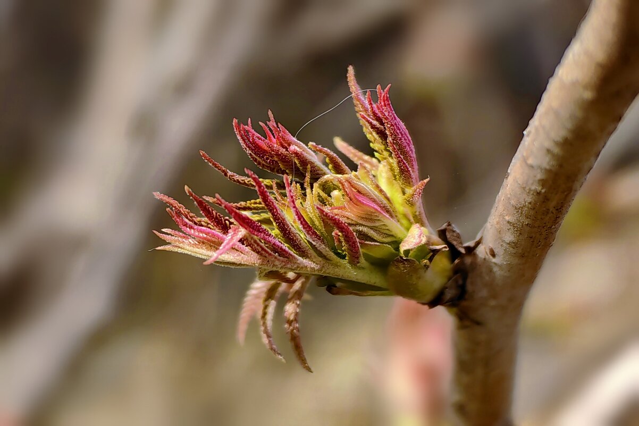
Please tell me the depth of the unfurling bud at (319, 220) as seen from the camera. Report lengths in cm. Round it. Don't use digits. Answer: Nine centimetres.
Is the breadth of the unfurling bud at (319, 220) smaller than 9.2 centimetres? Answer: Yes.
